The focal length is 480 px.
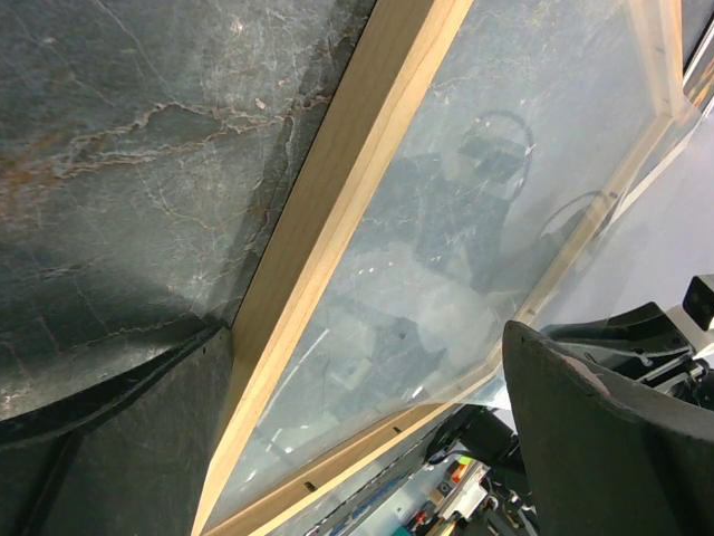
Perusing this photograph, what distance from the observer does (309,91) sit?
0.388 ft

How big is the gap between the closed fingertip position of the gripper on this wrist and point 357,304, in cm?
6.2

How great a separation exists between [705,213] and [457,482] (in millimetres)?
820

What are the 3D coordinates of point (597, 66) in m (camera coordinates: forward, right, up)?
(0.253, 0.129, 0.108)

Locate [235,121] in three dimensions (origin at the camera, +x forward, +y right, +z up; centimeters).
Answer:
(10.8, -2.7, 3.3)

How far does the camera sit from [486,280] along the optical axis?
34.9cm

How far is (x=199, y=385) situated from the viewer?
4.72 inches

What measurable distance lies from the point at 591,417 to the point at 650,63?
31.6 centimetres

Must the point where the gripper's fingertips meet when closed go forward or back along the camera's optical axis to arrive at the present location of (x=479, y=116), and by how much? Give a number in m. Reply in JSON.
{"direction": "forward", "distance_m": 0.041}

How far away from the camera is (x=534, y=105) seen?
0.733ft

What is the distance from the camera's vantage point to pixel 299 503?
283mm

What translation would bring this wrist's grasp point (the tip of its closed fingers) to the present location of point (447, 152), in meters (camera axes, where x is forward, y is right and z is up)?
(0.040, 0.034, 0.065)

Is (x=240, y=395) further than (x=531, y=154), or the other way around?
(x=531, y=154)

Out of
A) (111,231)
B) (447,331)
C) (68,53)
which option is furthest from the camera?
(447,331)

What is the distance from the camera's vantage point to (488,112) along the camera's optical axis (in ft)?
0.635

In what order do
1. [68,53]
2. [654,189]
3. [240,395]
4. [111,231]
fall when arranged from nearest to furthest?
1. [68,53]
2. [111,231]
3. [240,395]
4. [654,189]

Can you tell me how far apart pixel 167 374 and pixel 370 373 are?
0.188m

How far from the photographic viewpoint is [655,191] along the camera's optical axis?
76.5 cm

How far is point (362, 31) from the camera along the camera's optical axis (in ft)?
0.392

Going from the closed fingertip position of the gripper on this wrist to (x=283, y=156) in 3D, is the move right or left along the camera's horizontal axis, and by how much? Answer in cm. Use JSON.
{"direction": "left", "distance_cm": 2.1}

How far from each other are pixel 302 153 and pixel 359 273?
74 mm

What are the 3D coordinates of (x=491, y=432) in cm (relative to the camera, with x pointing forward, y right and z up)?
(65.3, 18.4, -22.5)

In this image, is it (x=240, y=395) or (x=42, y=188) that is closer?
(x=42, y=188)

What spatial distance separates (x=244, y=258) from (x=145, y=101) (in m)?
0.056

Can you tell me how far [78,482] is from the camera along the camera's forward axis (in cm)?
7.1

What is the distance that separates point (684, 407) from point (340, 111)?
0.322 ft

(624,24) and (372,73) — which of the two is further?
(624,24)
